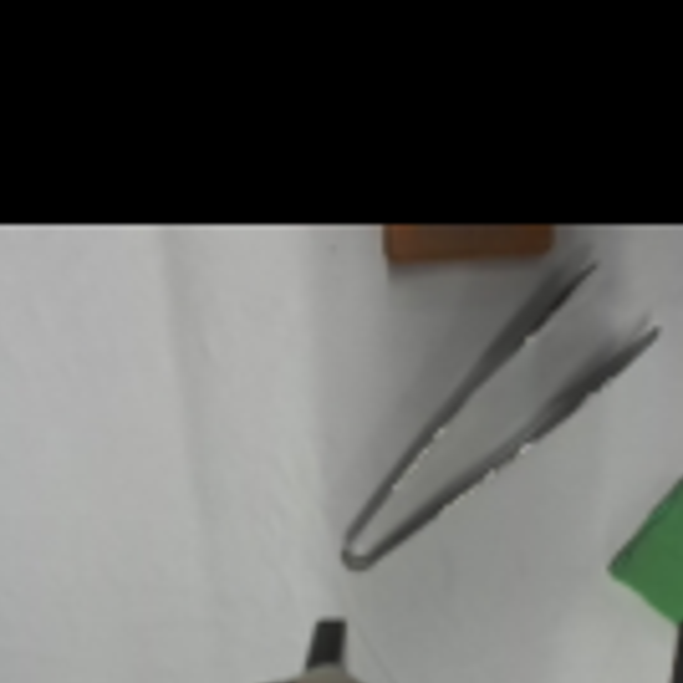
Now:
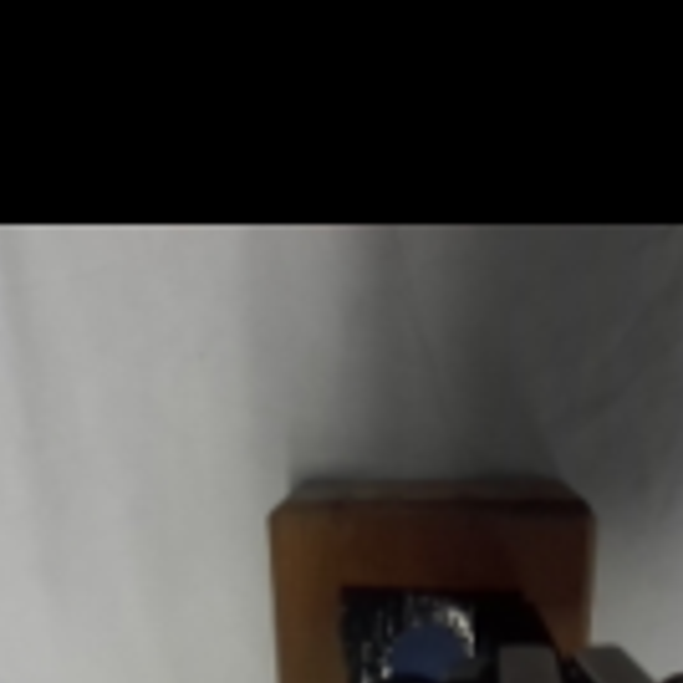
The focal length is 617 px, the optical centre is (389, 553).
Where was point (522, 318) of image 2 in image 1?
out of view
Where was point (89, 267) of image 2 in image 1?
out of view
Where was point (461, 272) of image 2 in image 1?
out of view
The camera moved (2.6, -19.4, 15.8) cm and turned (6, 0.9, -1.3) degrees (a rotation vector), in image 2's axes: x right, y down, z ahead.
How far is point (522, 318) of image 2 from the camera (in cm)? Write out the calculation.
Same point in image 1: out of view, so can't triangulate
Depth ≈ 18.3 cm
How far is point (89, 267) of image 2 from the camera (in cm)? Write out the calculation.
Same point in image 1: out of view, so can't triangulate
Depth ≈ 18.5 cm
